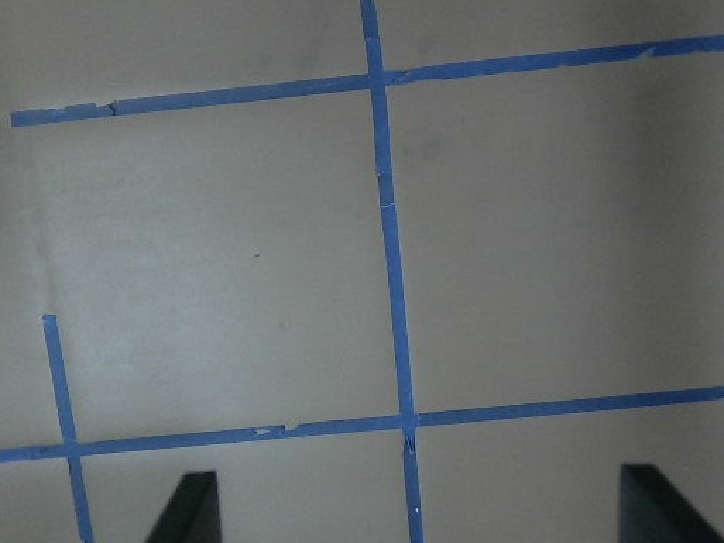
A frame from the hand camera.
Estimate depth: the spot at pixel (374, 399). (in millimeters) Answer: 475 mm
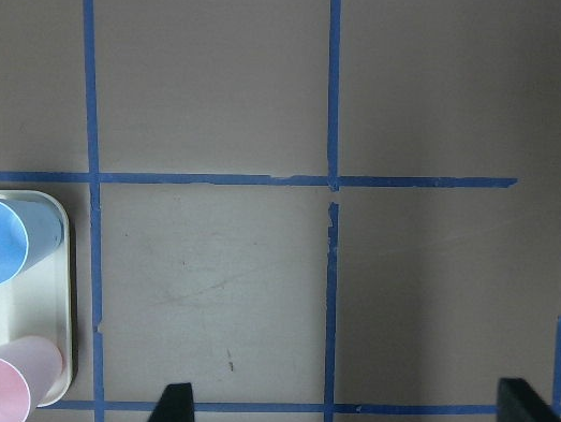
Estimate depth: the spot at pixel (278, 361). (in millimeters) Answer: 519 mm
